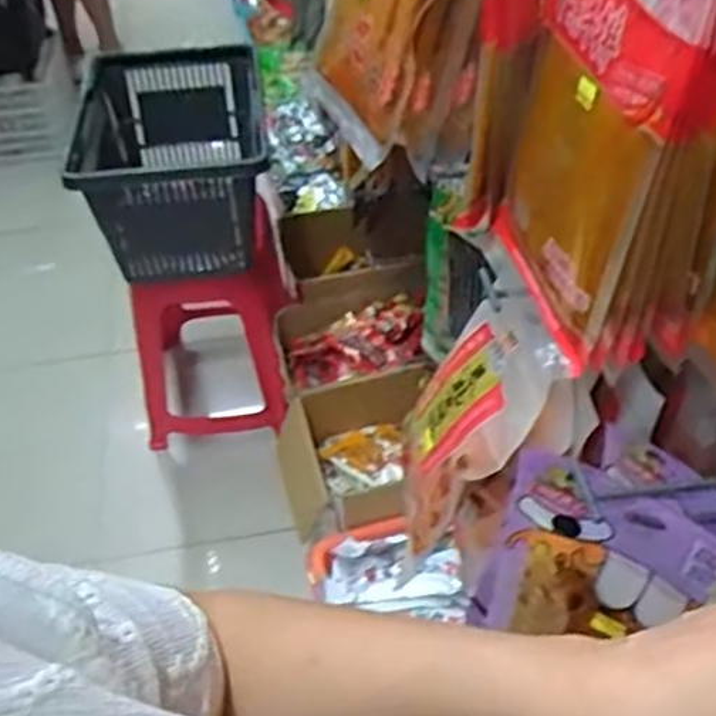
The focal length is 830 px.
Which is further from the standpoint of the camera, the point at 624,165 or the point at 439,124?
the point at 439,124

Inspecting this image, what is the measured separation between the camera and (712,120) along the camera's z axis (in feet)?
1.30

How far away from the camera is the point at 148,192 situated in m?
1.33

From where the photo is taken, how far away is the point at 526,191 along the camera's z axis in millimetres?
565

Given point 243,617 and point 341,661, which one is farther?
point 243,617

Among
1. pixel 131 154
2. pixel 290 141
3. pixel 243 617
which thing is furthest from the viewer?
pixel 290 141

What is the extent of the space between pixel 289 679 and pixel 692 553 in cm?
25.1

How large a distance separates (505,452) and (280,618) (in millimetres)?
255

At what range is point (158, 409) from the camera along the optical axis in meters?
1.72

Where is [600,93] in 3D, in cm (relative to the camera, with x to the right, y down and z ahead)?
(12.9, -14.1, 43.9)

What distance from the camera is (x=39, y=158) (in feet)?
8.08

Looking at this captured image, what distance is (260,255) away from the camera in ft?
5.26

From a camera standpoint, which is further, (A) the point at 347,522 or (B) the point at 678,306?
(A) the point at 347,522

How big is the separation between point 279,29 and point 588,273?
2203 millimetres

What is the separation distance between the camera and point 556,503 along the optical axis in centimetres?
52.2

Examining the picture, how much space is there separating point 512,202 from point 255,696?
1.223 feet

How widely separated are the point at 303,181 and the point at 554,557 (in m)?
1.51

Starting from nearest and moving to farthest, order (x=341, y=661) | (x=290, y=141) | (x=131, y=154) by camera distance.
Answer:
1. (x=341, y=661)
2. (x=131, y=154)
3. (x=290, y=141)

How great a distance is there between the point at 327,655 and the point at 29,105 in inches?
91.08

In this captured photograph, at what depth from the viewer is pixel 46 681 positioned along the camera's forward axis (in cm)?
21.6

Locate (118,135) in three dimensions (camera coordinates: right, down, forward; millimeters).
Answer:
(-475, -441, 1640)

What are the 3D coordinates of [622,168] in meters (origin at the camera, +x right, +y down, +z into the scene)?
(0.140, -0.100, 0.435)

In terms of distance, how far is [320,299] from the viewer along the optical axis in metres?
1.60
